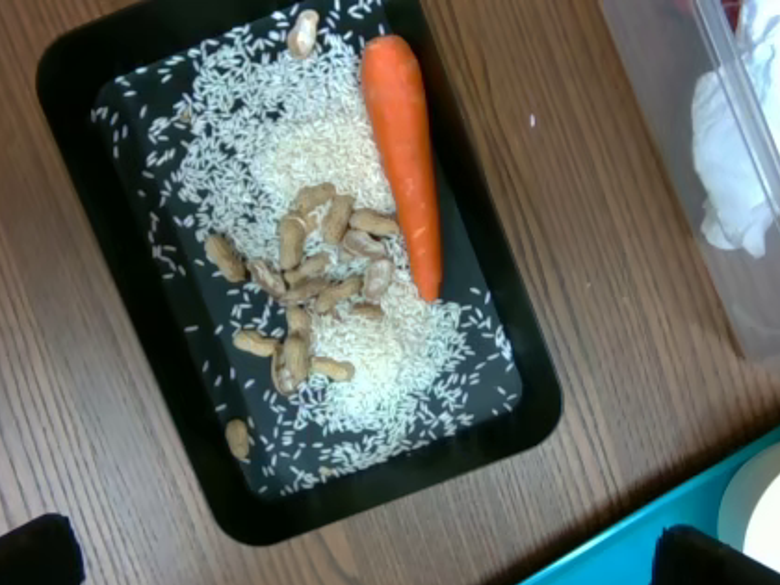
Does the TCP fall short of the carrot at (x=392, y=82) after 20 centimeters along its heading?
Yes
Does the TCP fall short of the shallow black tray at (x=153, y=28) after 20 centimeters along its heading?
Yes
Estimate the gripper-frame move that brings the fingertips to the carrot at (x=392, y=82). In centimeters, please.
Move the gripper 1.2 centimeters to the right, 5.4 centimeters up and 25.0 centimeters forward.
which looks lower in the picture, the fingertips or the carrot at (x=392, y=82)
The fingertips are lower in the picture.
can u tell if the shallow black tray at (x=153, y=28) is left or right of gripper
Left, judging by the image.
